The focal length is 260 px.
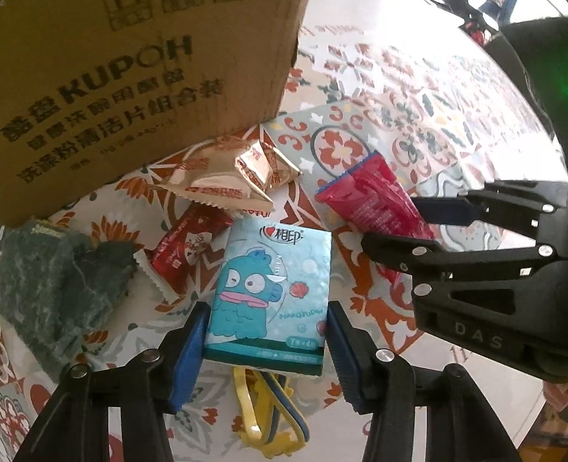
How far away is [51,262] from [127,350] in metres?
0.071

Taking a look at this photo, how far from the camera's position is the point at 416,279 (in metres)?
0.102

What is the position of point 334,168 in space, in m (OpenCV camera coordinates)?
(0.039, -0.047, 0.186)

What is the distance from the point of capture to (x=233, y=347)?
0.313 feet

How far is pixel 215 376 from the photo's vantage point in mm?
129

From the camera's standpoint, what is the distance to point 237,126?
0.572 feet

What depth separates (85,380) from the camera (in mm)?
51

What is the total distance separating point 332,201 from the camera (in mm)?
150

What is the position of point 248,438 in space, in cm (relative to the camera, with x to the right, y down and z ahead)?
(-1.8, 11.3, 10.5)

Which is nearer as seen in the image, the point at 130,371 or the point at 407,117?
the point at 130,371

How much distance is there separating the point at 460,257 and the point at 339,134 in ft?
0.470

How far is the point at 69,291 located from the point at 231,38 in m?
0.153

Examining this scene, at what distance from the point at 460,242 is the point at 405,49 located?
1.001 feet

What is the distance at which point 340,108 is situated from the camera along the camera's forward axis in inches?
8.20

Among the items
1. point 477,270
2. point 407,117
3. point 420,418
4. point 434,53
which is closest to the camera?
point 477,270

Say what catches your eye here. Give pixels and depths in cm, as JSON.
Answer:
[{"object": "small red packet", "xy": [187, 247], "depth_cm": 13.2}, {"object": "tissue pack", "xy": [270, 288], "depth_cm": 11.0}, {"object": "green cloth", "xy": [54, 284], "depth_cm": 9.2}]

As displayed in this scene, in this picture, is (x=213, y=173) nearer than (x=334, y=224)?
Yes

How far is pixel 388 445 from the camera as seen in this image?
0.039 m
